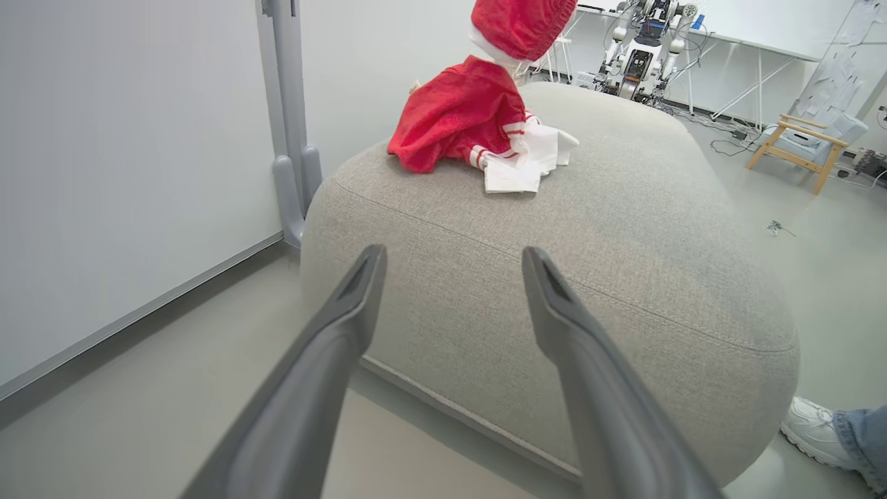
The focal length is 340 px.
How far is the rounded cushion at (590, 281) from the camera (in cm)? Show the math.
Actual span ≈ 50.2 cm
Edge pixels: (350, 158), (796, 387)
Apparent span = √((796 − 350)² + (387 − 158)²) = 501 px
Depth = focal length × actual span / apparent span = 340 × 50.2 / 501 = 34.1 cm
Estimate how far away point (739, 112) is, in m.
2.87
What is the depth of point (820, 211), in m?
1.66
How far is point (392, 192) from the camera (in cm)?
37.4
